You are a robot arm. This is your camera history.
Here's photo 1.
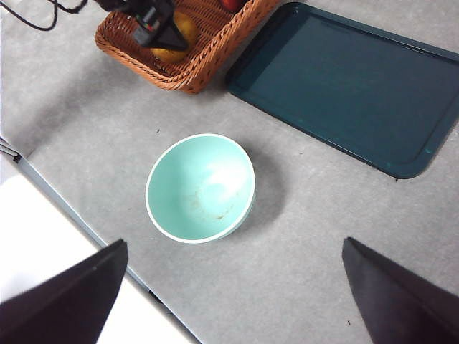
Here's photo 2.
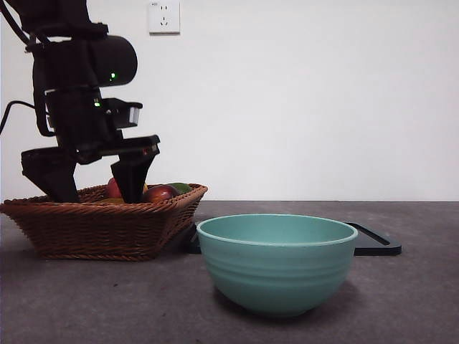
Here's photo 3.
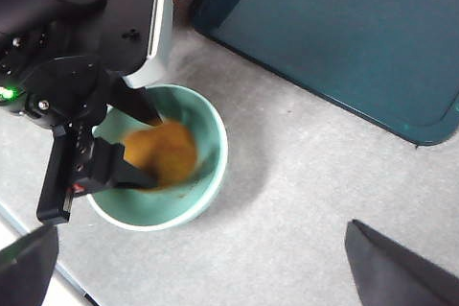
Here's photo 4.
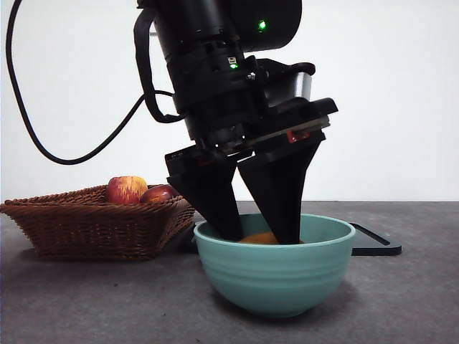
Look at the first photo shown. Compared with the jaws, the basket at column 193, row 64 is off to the left.
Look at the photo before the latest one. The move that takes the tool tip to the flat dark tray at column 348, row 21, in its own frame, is 13.2 centimeters to the right, 2.2 centimeters up and 29.8 centimeters forward.
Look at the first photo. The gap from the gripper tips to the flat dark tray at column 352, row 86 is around 32.7 centimeters.
